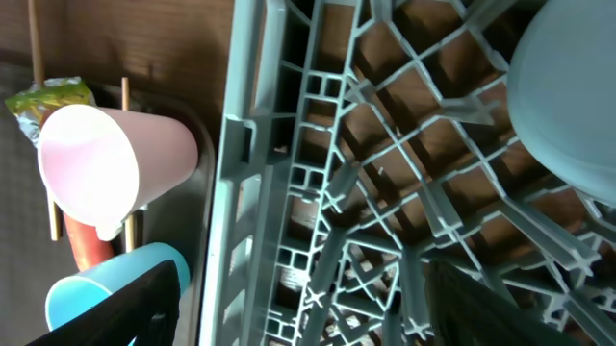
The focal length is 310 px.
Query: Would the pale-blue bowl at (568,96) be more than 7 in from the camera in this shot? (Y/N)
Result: N.
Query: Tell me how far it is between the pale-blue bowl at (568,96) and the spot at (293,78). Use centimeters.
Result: Straight line: 15.4 cm.
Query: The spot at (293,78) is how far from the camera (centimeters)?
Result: Looks like 22.1 cm.
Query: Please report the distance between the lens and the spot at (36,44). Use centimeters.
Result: I'd estimate 26.2 cm.
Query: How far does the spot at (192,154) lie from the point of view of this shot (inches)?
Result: About 10.0 in.
